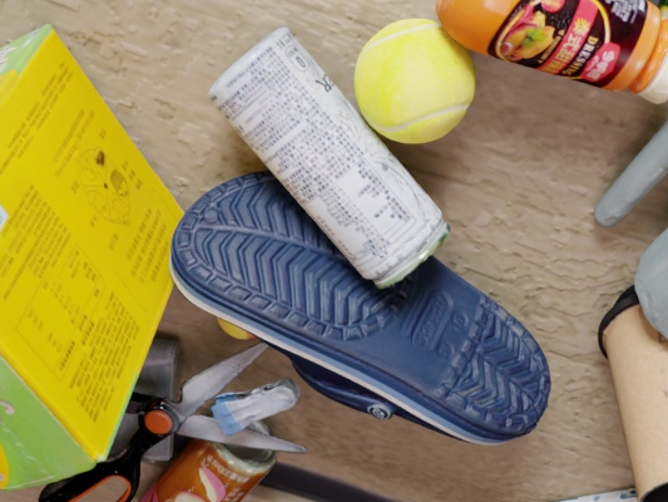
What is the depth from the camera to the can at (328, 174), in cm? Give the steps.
Edges: (241, 55), (417, 265)
Actual size parallel to the image plane ≈ 15.1 cm
Size in the image = √((417 - 241)² + (265 - 55)²) = 274 px
Focal length ≈ 1150 px
Depth = focal length × actual size / size in the image = 1150 × 15.1 / 274 = 63.4 cm
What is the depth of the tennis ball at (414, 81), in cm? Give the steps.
Edges: (414, 18), (414, 144)
Actual size parallel to the image plane ≈ 6.7 cm
Size in the image = 144 - 18 = 126 px
Depth = focal length × actual size / size in the image = 1150 × 6.7 / 126 = 61.2 cm
